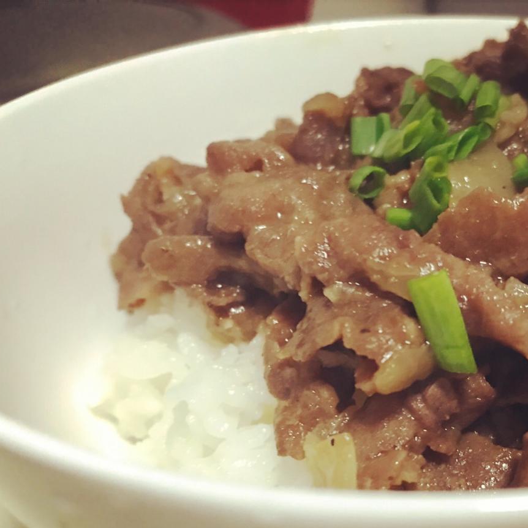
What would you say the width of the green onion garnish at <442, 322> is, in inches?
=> 0.3 inches or so.
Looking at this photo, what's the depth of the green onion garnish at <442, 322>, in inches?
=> Its depth is about 7.4 inches.
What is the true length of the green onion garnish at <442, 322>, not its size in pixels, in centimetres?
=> Best guess, 1.9 centimetres.
